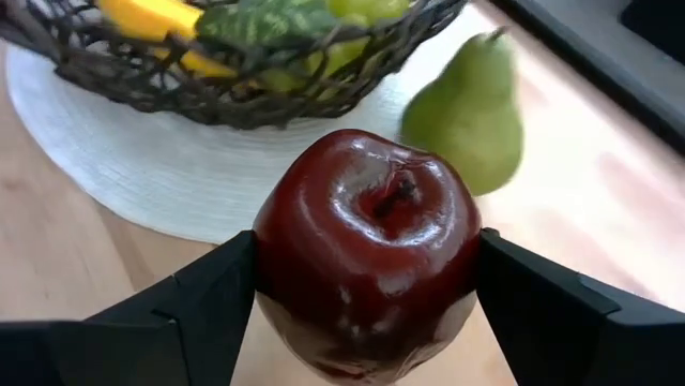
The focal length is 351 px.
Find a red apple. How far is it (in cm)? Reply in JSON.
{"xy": [367, 251], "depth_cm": 8.4}
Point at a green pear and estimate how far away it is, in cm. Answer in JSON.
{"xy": [467, 111], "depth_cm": 18.9}
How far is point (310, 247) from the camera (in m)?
0.086
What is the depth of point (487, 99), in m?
0.185
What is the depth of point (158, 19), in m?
0.215
